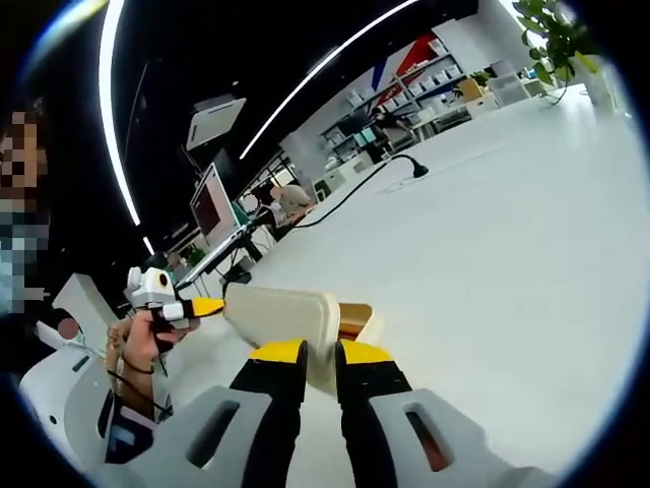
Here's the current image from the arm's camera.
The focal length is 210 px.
What's the 3D distance the spot at (141, 201) to the spot at (326, 325) in feet? Answer in a sentence.
=> The straight-line distance between the spot at (141, 201) and the spot at (326, 325) is 16 feet.
Compute the depth of the spot at (295, 140) in camera coordinates. (Unit: feet) Answer in a sentence.
=> The picture puts the spot at (295, 140) at a depth of 18 feet.
What's the depth to the spot at (281, 141) in feet? Answer in a sentence.
=> From the lens, the spot at (281, 141) is about 18 feet away.
Report the depth value at the spot at (218, 207). (Unit: feet) Answer in a sentence.
=> The spot at (218, 207) has a depth from the camera of 2 feet.
From the cutlery case at (358, 323), how far is the spot at (295, 140) in feet? Answer in a sentence.
=> distance from the cutlery case at (358, 323) to the spot at (295, 140) is roughly 20 feet
closer one? the spot at (141, 201) / the cutlery case at (358, 323)
Answer in a sentence.
=> Of the spot at (141, 201) and the cutlery case at (358, 323), the lower depth value goes to the cutlery case at (358, 323).
